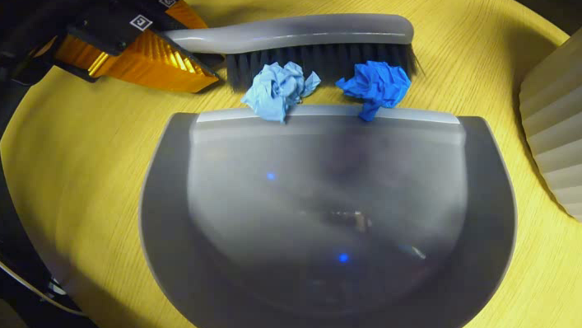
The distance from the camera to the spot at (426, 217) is 0.14 m.
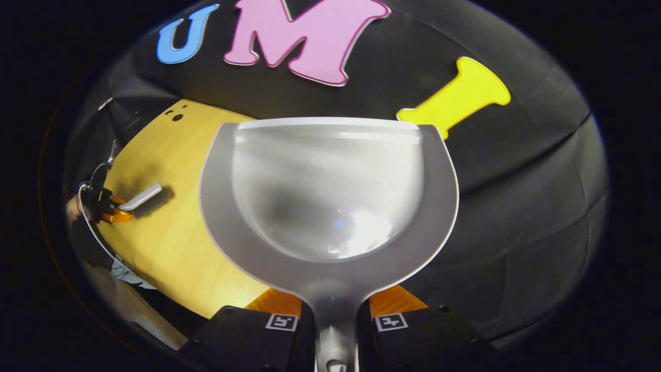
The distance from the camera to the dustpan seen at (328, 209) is 0.15 m.
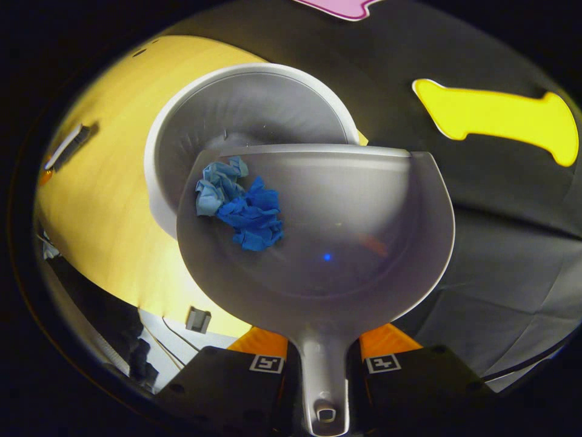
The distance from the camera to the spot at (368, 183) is 0.15 m.
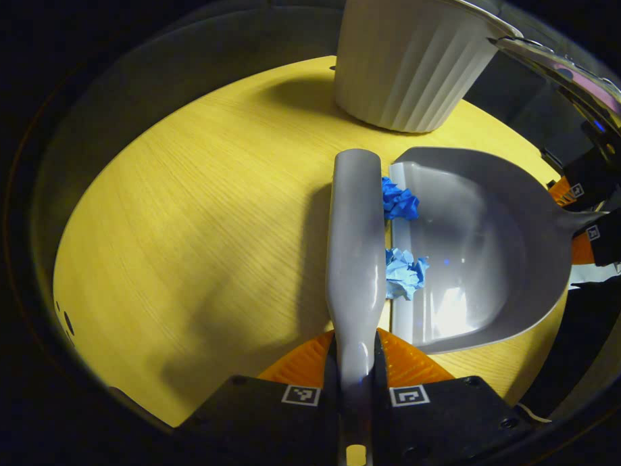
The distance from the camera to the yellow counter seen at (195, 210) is 0.20 m.
